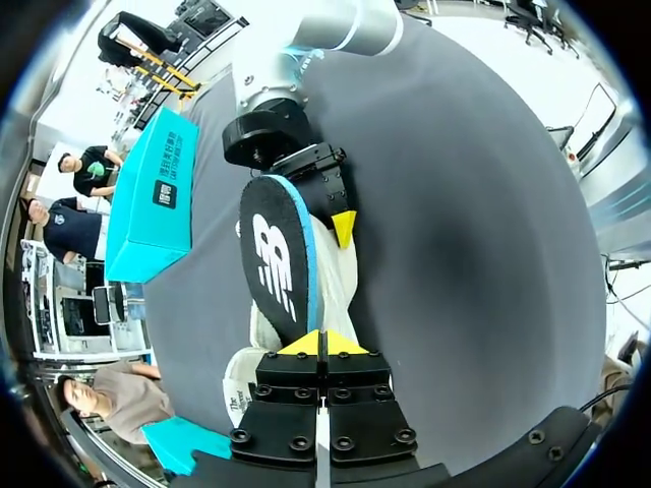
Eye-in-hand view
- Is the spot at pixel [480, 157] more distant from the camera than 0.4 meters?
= No.
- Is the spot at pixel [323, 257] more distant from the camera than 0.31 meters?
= No.
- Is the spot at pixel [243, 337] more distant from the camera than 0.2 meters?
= Yes.
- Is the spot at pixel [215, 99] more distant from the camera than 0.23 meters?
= Yes.
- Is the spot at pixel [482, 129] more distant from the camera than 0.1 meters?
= Yes.
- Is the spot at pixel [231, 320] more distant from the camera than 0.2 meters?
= Yes.
